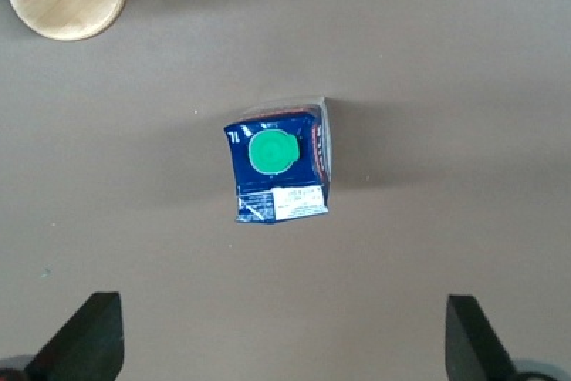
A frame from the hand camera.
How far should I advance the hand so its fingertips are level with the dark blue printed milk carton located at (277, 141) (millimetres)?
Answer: 234 millimetres
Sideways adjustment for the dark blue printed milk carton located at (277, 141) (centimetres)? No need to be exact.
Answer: 2 centimetres left
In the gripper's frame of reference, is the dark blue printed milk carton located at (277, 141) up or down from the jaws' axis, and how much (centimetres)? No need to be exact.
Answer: 3 centimetres up
